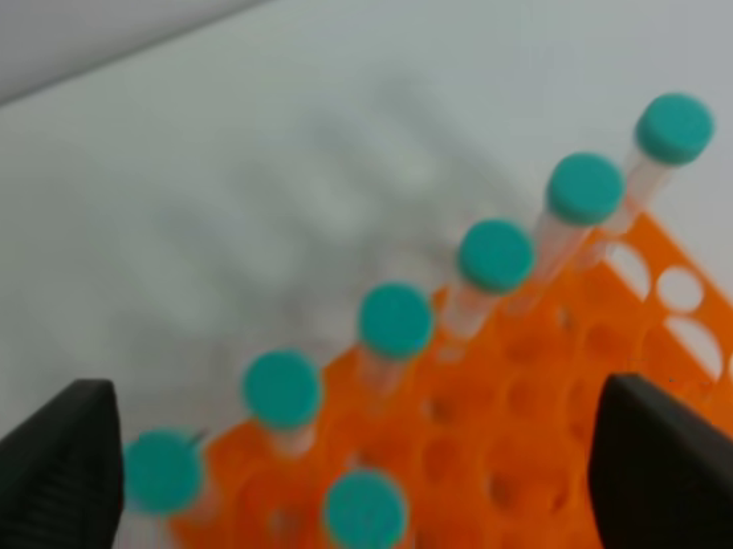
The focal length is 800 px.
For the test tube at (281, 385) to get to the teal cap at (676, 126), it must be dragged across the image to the right.
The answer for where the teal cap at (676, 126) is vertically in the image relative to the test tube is up.
